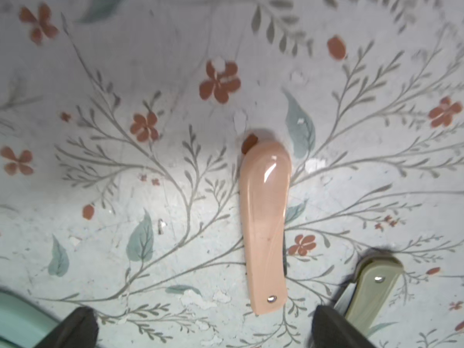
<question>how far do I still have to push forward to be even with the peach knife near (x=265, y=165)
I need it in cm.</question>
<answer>4.6 cm</answer>
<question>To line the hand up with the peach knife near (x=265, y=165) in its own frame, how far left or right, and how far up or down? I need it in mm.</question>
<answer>right: 25 mm, up: 38 mm</answer>
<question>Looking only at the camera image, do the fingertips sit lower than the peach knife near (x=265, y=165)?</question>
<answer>yes</answer>
